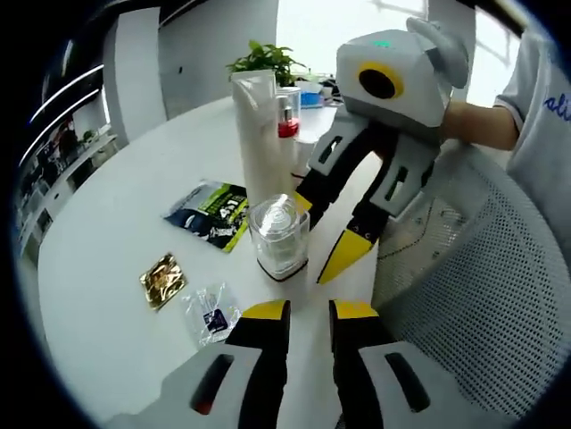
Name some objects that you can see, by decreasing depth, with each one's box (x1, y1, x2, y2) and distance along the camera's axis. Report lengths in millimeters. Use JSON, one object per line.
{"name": "black green snack bag", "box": [164, 181, 248, 253], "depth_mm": 261}
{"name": "gold foil wrapper", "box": [140, 253, 186, 311], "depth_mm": 182}
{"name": "clear plastic packet", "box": [180, 282, 242, 349], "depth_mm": 161}
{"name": "clear bottle", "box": [277, 87, 300, 195], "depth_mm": 154}
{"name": "white squeeze tube", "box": [231, 70, 293, 207], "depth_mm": 153}

